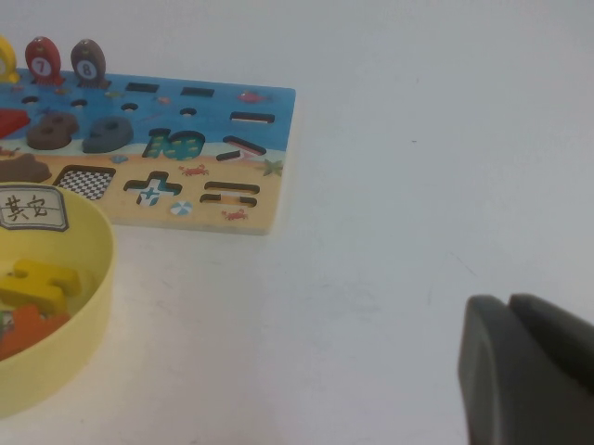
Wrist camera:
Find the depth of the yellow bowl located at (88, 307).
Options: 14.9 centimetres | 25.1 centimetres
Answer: 25.1 centimetres
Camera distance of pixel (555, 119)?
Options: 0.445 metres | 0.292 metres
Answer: 0.445 metres
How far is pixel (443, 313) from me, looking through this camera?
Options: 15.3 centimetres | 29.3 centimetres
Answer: 29.3 centimetres
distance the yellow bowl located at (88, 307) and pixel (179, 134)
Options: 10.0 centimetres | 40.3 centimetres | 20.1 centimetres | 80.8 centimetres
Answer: 20.1 centimetres
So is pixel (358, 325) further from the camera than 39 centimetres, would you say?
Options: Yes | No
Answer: No
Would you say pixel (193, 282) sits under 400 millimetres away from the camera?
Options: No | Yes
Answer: Yes
